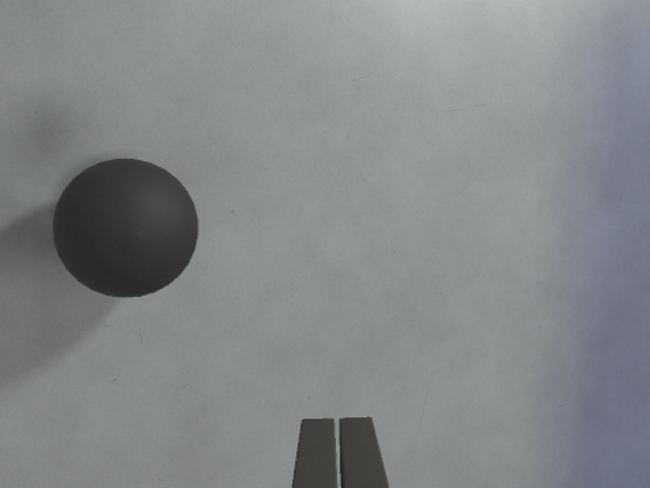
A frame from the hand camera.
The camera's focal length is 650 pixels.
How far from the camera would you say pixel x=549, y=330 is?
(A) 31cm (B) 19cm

(A) 31cm

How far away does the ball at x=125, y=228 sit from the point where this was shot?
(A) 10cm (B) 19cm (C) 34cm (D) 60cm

(B) 19cm

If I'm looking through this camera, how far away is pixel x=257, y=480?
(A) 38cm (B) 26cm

(B) 26cm

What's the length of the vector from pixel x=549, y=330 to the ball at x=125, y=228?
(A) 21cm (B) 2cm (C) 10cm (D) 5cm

(A) 21cm

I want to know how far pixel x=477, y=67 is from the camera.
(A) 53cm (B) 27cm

(B) 27cm

